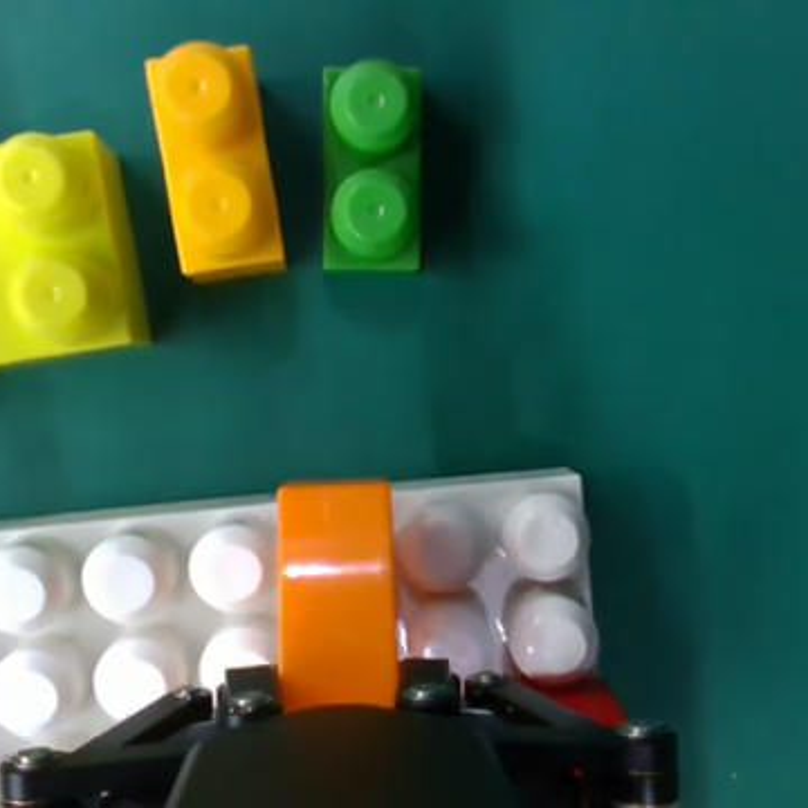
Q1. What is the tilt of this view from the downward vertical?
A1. 5°

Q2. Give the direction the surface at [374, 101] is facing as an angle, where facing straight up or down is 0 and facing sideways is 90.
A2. 7°

